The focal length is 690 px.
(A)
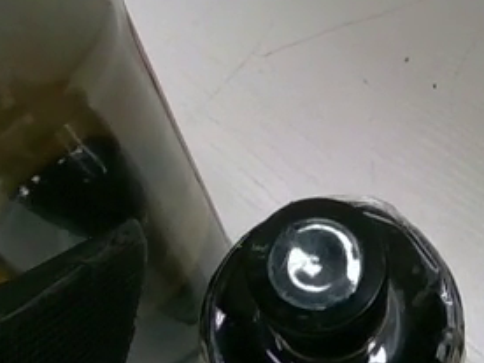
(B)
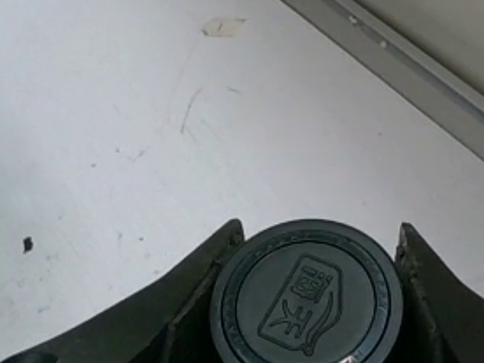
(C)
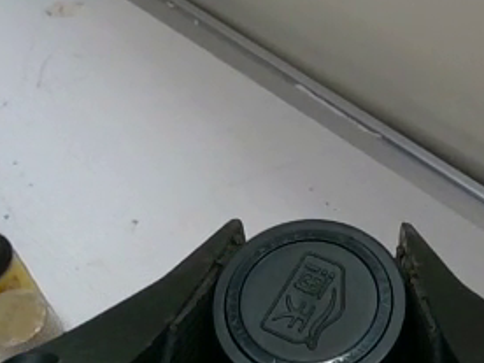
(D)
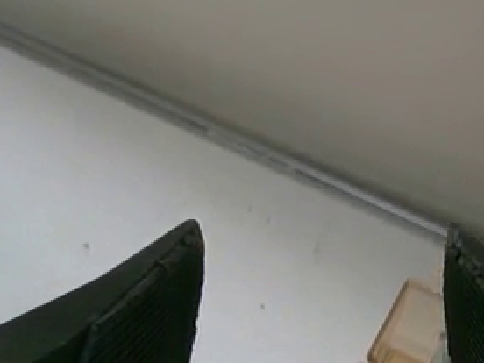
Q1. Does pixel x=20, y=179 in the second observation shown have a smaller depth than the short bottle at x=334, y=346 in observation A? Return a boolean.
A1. false

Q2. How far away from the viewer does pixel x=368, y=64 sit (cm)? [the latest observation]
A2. 58.3

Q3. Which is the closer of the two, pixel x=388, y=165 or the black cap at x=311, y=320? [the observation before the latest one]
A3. black cap at x=311, y=320

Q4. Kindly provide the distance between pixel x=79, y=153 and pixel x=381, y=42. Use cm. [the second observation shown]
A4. 23.1

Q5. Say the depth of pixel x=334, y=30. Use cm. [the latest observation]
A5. 58.3

